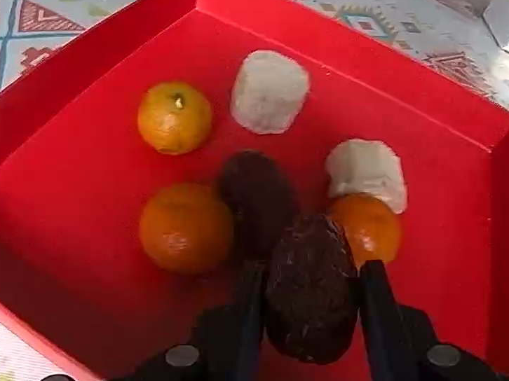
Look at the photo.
Which is nearer to bumping into the top border of the picture: the orange at pixel [184, 220] or the dark brown fruit at pixel [308, 290]?
Answer: the orange
If the image is given a quarter turn clockwise, would the orange at pixel [184, 220] end up below or above the dark brown fruit at pixel [308, 290]?
Answer: above
If the arm must approach the orange at pixel [184, 220] from the side without crossing over the dark brown fruit at pixel [308, 290] in the image, should it come from the left or right?
Answer: left
